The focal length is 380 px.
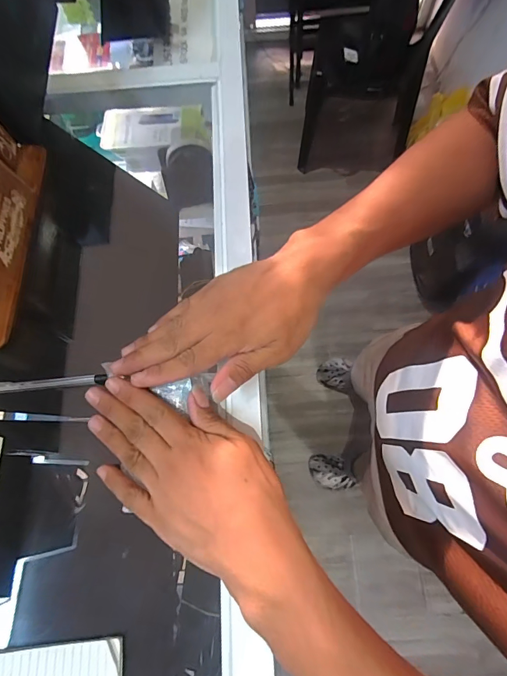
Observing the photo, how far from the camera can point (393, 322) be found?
4.808 feet

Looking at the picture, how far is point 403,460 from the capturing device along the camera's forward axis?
36.7 cm

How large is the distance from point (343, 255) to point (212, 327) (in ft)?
0.420

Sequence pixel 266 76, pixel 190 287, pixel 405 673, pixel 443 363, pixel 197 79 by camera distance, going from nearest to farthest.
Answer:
pixel 405 673, pixel 443 363, pixel 197 79, pixel 190 287, pixel 266 76

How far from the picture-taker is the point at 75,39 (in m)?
0.908

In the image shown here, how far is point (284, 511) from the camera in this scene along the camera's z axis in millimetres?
265

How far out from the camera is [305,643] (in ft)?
0.748

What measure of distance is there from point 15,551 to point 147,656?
0.247 meters

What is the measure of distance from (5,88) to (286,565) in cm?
53.9

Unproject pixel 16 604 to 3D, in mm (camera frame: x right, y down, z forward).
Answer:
(-282, 318, 462)

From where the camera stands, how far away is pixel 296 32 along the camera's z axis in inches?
66.61

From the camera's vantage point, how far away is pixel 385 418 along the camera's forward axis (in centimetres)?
40.8

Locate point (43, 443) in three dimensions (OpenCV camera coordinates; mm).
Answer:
(-281, 142, 518)

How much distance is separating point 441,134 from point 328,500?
115.1 cm

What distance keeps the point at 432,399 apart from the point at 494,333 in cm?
8.7

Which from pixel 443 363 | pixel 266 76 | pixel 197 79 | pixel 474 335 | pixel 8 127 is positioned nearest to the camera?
pixel 474 335

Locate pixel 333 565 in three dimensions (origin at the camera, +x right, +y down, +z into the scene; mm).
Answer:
(251, 715, 1208)

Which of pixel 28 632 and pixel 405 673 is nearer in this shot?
pixel 405 673

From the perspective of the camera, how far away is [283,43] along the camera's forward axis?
6.431ft

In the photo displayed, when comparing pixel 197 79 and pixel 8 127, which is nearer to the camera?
pixel 8 127

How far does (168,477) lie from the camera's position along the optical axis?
0.282 metres

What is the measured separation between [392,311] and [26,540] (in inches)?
51.44

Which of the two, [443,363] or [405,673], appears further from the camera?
[443,363]
